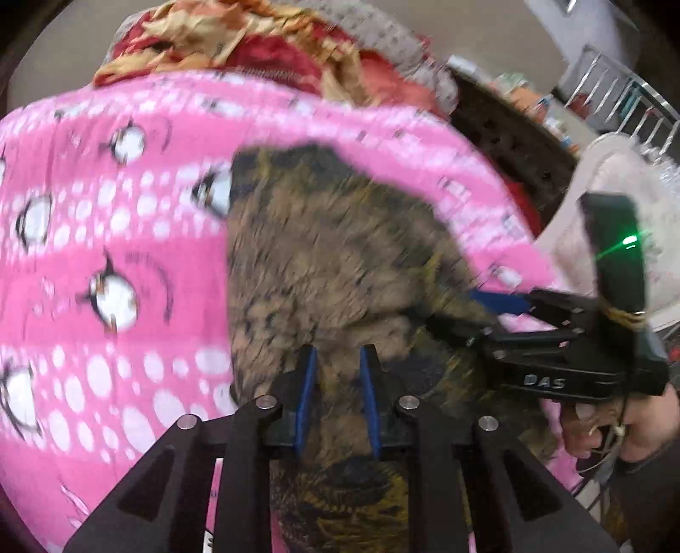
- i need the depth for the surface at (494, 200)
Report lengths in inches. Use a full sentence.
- Looking through the camera, the surface at (494, 200) is about 13.1 inches away.
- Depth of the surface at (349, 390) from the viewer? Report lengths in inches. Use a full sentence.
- As far as I can tell, the surface at (349, 390) is 4.5 inches from the camera.
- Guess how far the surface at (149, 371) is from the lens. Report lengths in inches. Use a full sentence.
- The distance between the lens and the surface at (149, 371) is 4.0 inches.
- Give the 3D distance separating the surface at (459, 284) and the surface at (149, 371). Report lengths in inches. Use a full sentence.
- The actual distance between the surface at (459, 284) and the surface at (149, 371) is close to 8.2 inches.
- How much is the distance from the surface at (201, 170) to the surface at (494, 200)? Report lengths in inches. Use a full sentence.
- The segment joining the surface at (201, 170) and the surface at (494, 200) has a length of 15.0 inches.
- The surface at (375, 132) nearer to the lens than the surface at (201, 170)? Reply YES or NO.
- NO
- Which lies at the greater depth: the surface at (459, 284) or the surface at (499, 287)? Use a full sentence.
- Between the surface at (459, 284) and the surface at (499, 287), the object deeper in the scene is the surface at (499, 287).
